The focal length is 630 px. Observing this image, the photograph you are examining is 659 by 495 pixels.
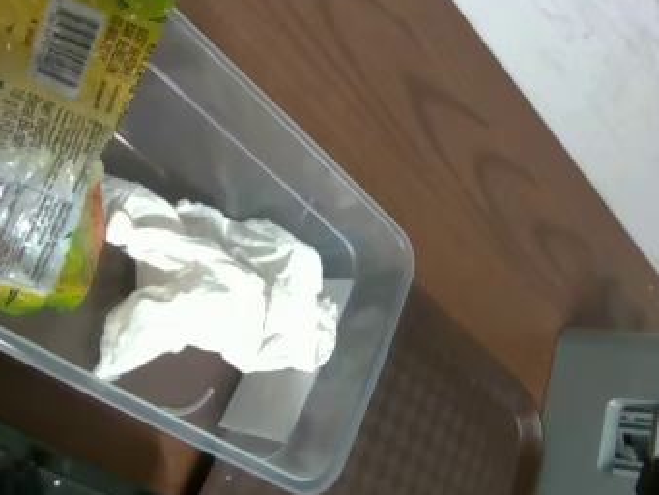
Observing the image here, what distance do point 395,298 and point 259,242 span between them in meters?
0.07

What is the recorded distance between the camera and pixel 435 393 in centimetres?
46.0

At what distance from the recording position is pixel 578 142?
2.030 feet

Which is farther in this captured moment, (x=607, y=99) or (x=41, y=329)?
(x=607, y=99)

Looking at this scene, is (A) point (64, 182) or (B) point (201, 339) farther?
(B) point (201, 339)

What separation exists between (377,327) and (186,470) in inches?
5.00

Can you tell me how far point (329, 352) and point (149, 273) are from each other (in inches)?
3.61

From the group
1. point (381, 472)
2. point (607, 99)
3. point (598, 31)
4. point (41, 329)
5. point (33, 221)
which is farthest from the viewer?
point (607, 99)

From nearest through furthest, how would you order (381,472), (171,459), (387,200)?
1. (171,459)
2. (381,472)
3. (387,200)

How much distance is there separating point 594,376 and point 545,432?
0.07 metres

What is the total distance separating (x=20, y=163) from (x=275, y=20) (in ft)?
0.74

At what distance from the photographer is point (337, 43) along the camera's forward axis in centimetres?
43.1

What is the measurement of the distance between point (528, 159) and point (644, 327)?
29.1 cm

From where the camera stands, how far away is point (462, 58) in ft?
1.73

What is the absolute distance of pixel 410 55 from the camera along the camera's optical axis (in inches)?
19.02

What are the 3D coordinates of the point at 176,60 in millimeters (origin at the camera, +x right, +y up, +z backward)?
(-61, 74, -252)

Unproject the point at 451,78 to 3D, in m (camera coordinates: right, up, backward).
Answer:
(0.100, 0.138, -0.515)

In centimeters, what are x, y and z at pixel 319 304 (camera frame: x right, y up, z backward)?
(-0.5, -2.8, -30.9)

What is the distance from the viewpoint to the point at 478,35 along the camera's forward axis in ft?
1.79

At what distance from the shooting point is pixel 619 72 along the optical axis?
1.746ft

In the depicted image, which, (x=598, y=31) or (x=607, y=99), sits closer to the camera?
(x=598, y=31)

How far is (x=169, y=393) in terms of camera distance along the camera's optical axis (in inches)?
12.61

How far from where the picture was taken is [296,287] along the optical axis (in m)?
0.30
